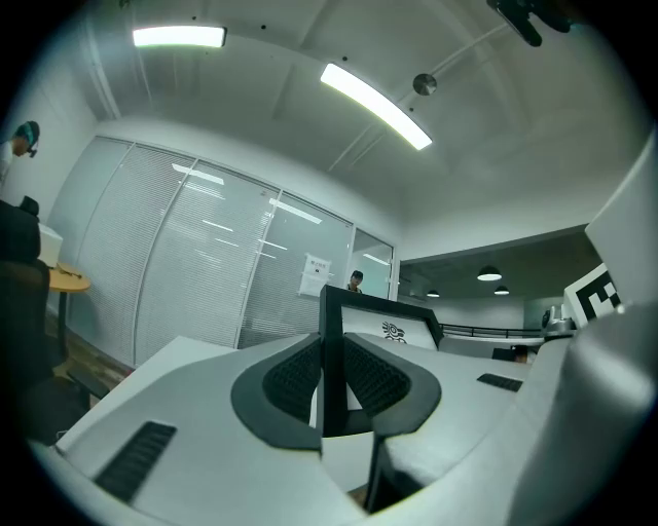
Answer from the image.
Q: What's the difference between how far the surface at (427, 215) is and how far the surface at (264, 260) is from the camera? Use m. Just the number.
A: 0.93
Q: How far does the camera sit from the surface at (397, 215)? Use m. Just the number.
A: 3.01
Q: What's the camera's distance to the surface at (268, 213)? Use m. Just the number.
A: 1.76
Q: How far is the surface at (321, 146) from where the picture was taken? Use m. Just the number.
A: 2.28
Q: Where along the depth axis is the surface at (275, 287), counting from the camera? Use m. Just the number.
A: 1.69
